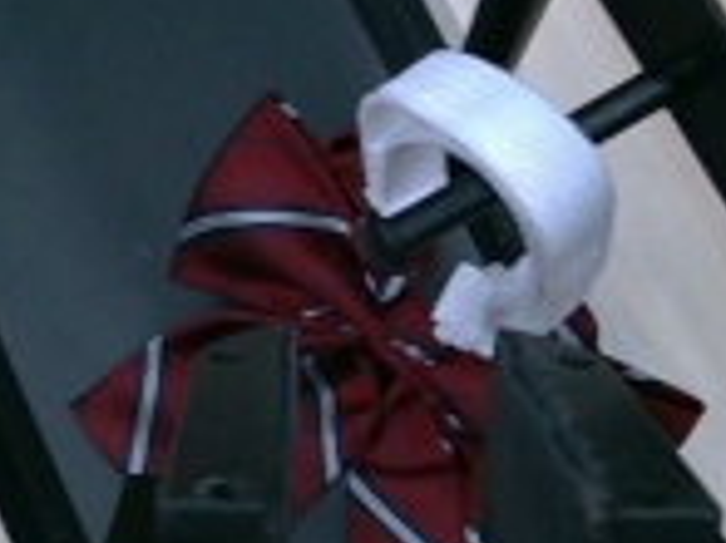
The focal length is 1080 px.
* **farther target (pixel 358,66, pixel 634,37):** pixel 358,66
